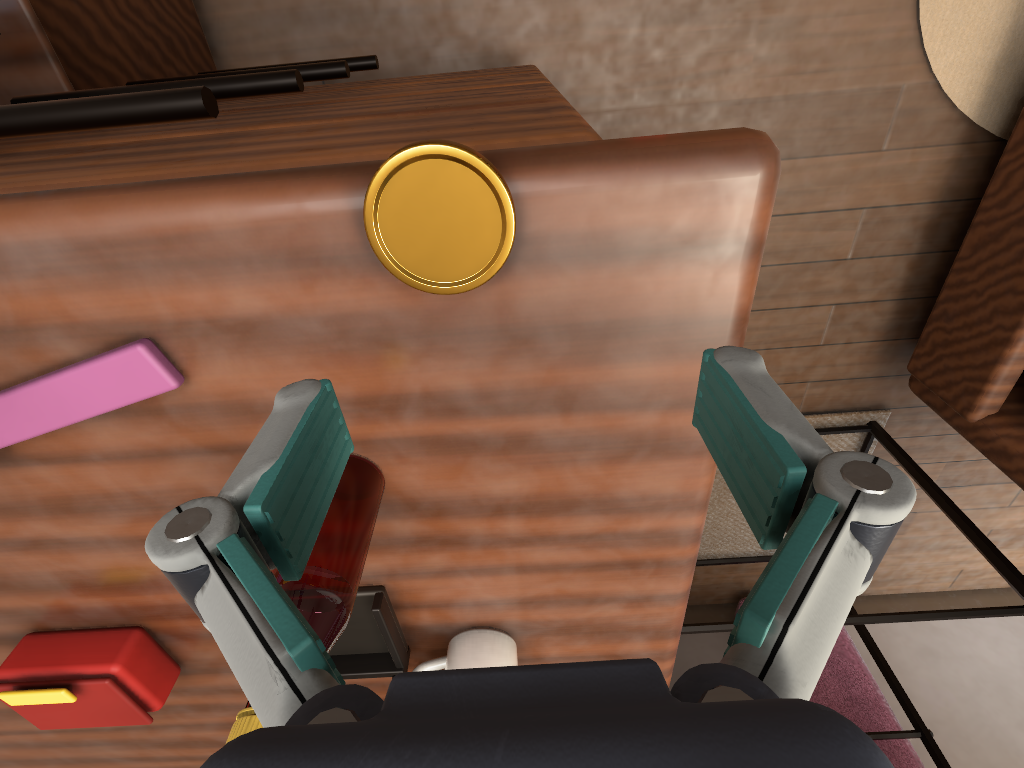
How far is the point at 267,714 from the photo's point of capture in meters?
0.072

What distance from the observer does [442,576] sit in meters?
0.446

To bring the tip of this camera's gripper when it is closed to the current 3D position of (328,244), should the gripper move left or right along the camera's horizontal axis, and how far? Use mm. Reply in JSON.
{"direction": "left", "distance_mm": 101}

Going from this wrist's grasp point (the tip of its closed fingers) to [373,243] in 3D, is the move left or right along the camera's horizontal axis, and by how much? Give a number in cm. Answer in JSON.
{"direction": "left", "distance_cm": 7.2}

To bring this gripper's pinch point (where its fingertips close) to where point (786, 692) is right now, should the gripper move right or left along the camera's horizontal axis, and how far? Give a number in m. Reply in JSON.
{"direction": "right", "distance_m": 0.036}

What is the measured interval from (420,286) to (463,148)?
7.3 cm

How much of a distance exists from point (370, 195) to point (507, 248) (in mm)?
71

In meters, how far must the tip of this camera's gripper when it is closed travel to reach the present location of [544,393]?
0.195

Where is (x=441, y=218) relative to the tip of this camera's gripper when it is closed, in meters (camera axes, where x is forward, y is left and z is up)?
(0.114, 0.037, 0.087)

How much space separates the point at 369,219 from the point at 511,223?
0.232 feet

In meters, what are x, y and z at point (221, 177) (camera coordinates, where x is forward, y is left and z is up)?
(0.267, 0.156, 0.111)

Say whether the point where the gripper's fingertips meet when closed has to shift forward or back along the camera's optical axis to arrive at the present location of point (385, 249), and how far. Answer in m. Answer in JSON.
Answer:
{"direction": "forward", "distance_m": 0.122}

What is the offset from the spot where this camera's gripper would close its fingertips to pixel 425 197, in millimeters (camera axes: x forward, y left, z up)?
(108, 44, 95)

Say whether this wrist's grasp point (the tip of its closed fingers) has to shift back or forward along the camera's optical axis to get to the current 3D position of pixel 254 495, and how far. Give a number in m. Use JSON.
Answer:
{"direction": "back", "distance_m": 0.039}

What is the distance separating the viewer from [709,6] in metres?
0.986

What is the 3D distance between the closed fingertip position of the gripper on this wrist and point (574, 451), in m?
0.233

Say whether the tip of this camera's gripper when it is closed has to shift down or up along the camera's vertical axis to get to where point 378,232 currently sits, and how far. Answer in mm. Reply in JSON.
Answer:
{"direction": "up", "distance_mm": 81}

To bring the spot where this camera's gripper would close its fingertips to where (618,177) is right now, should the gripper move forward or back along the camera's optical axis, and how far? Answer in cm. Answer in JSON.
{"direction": "forward", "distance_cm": 11.8}

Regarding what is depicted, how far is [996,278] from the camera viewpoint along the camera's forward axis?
105.8 centimetres

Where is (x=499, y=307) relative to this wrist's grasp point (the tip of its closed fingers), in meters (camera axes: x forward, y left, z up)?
(0.157, 0.009, 0.049)
